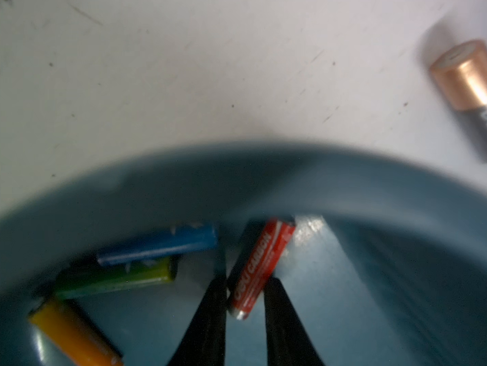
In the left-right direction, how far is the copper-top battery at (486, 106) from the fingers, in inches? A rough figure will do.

The side offset from the fingertips to the copper-top battery at (486, 106) works out to 3in to the right.

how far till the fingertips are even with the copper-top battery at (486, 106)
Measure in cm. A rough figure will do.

The gripper's remaining advance to be level with the copper-top battery at (486, 106) is 1cm.

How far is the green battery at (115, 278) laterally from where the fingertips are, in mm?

Relative to the jaws, the side-to-side position of the green battery at (115, 278) is 49mm to the left.

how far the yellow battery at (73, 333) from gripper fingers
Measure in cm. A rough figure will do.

From the end effector fingertips to the yellow battery at (73, 333) it is 7cm.

